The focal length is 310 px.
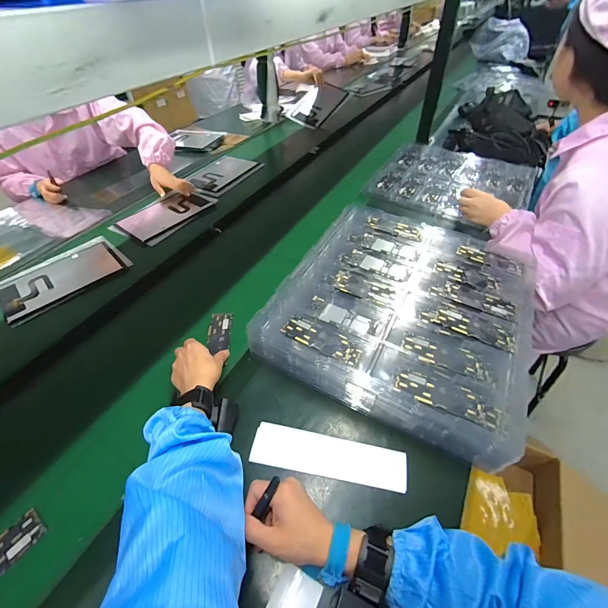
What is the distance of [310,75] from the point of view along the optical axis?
148.8 centimetres

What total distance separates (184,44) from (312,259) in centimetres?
40.1

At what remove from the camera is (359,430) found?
18.60 inches

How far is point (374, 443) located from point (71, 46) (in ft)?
1.728

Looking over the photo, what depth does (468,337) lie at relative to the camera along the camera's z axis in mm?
506

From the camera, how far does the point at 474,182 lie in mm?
974

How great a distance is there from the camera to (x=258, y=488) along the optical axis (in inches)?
14.54

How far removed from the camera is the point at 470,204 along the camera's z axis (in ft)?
2.492

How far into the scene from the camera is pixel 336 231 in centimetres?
69.0

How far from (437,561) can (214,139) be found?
146.0 centimetres

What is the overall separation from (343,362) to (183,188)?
790 mm

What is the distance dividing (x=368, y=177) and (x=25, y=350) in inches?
39.77

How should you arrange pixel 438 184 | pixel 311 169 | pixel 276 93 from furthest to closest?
pixel 276 93 → pixel 311 169 → pixel 438 184

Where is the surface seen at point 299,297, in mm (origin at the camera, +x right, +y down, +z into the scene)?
(-9, -12, 562)

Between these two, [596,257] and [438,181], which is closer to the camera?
[596,257]

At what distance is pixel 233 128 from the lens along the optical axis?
253.8 cm

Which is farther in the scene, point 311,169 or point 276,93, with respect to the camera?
point 276,93

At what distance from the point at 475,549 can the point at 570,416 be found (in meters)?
1.318

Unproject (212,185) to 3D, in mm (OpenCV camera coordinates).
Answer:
(-303, -394, 1027)

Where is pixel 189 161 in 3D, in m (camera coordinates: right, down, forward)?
(-0.445, -0.556, 1.206)

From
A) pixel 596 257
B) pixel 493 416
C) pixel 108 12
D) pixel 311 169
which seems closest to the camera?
pixel 108 12

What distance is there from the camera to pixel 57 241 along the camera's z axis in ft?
2.846
